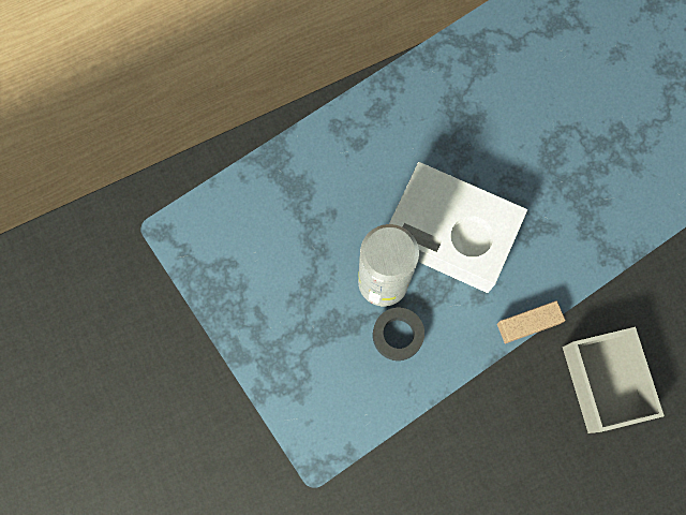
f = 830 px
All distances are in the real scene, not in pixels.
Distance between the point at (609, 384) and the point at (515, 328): 4 inches
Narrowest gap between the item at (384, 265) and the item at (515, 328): 4 inches
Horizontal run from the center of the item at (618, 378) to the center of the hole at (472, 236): 8 inches
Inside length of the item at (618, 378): 3 inches
